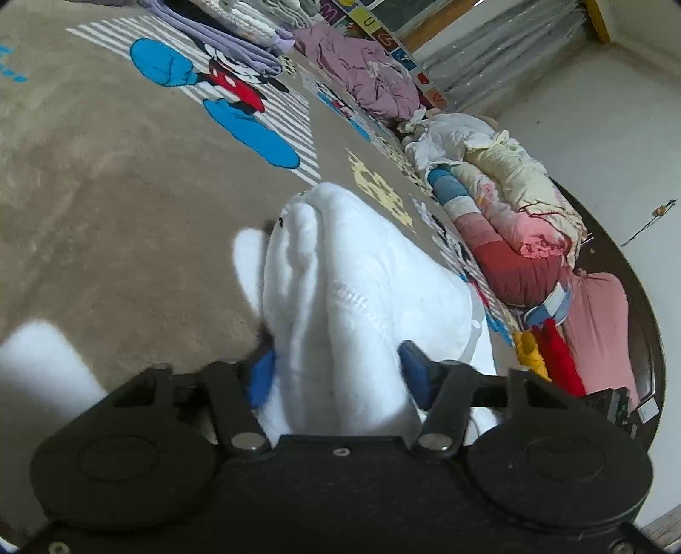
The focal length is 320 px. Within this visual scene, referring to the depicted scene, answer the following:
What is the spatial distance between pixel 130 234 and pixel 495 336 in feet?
1.831

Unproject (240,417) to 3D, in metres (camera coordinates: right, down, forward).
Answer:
(-0.024, 0.033, 0.067)

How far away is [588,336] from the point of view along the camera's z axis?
0.813 m

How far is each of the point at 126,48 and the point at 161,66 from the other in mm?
43

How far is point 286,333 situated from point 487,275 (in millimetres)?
795

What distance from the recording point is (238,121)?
24.8cm

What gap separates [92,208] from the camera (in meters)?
0.100

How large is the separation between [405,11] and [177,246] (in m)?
1.961

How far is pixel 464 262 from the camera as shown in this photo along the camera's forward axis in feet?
2.338

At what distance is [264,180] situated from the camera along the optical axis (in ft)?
0.732

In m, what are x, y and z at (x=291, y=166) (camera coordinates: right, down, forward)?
(-0.046, -0.098, 0.275)

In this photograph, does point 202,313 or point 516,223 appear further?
point 516,223

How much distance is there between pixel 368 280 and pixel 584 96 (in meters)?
2.213

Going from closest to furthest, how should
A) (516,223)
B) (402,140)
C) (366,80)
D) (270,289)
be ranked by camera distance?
(270,289), (516,223), (366,80), (402,140)

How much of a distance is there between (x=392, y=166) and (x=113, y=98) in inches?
27.03

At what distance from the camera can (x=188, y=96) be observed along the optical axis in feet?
0.683

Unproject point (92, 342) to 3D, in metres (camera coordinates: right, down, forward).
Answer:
(-0.081, 0.022, 0.078)

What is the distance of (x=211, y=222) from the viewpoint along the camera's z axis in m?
0.155

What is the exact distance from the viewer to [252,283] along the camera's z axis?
15.5cm

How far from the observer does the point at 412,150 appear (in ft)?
3.919

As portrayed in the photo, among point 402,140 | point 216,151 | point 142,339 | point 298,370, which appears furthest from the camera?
point 402,140

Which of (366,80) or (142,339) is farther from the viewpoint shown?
(366,80)

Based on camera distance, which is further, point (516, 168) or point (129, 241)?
point (516, 168)
